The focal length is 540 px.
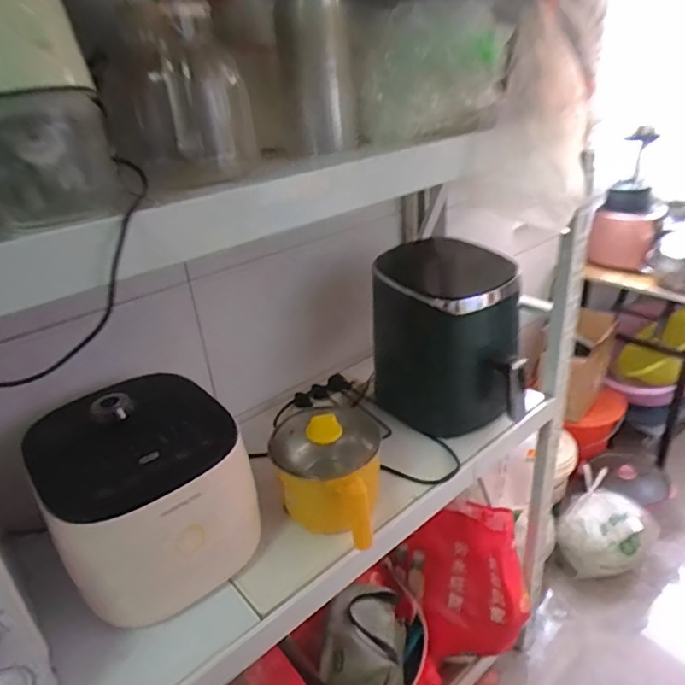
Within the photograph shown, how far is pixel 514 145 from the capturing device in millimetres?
663

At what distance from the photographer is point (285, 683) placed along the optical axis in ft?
2.97

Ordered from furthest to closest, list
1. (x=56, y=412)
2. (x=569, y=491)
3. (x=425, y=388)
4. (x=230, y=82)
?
(x=569, y=491)
(x=425, y=388)
(x=56, y=412)
(x=230, y=82)

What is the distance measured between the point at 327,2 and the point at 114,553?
2.139 ft

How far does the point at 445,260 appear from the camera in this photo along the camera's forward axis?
113.5 centimetres

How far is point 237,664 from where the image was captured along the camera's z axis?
66.7cm

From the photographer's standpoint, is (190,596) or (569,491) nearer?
(190,596)

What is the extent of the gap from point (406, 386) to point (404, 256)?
262mm

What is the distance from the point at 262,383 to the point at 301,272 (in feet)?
0.78

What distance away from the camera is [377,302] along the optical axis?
1.02 meters

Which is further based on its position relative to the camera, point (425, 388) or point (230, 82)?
point (425, 388)

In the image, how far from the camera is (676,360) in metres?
1.78

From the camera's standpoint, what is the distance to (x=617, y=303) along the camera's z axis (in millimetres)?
1966

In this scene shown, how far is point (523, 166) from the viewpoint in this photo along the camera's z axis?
66.5 centimetres

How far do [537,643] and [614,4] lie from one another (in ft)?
6.28

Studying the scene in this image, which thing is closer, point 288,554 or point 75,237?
point 75,237

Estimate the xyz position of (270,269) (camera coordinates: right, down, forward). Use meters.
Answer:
(-0.138, -0.139, 1.024)

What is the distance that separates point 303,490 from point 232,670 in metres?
0.24

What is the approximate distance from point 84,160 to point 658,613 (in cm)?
263.8

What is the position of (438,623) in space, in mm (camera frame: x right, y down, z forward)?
(235, 687, 1314)

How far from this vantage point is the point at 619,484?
1.91 m

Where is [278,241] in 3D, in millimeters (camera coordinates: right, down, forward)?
(-117, -186, 989)

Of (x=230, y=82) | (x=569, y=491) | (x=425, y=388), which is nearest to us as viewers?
(x=230, y=82)
